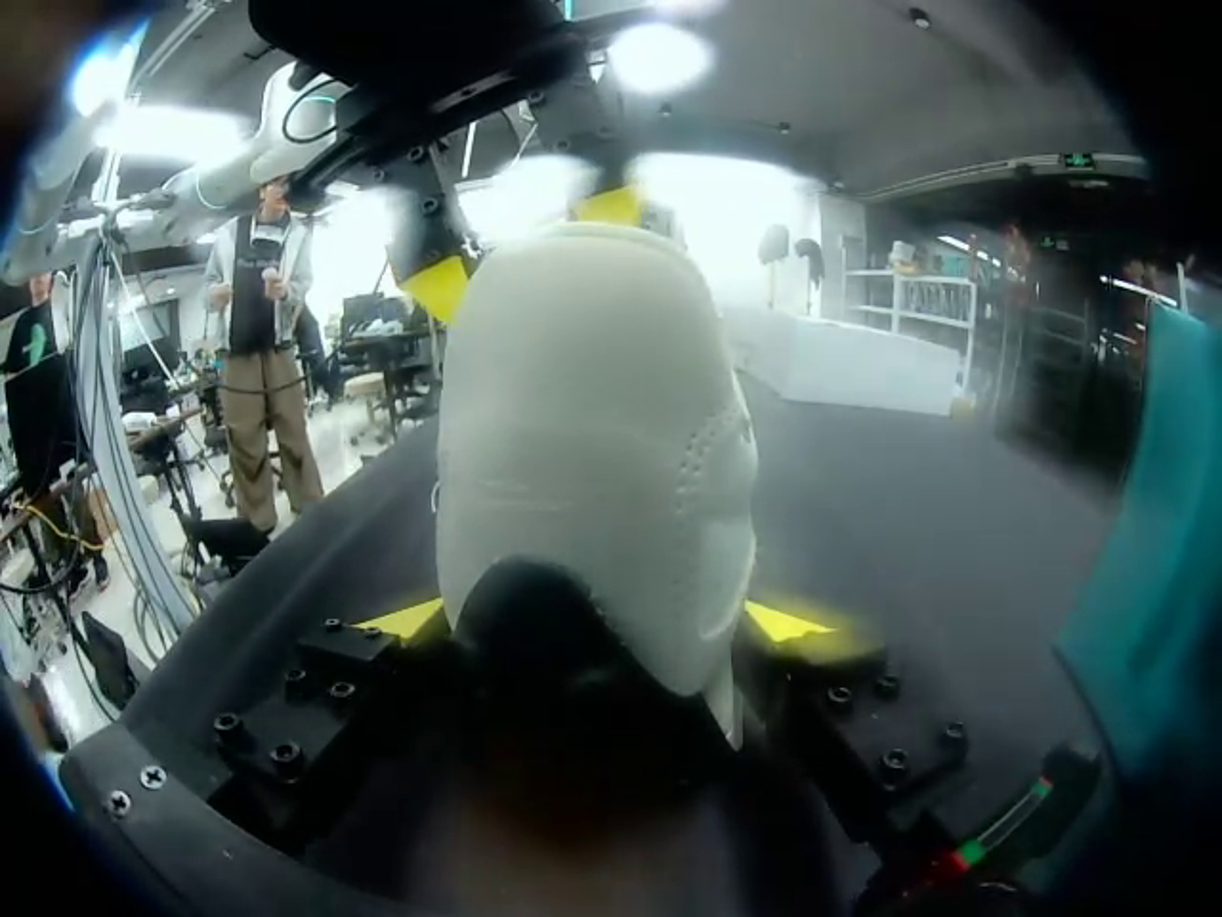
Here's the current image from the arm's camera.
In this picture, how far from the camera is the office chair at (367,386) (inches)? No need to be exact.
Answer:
95
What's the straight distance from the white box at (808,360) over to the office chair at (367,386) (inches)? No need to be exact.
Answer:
108
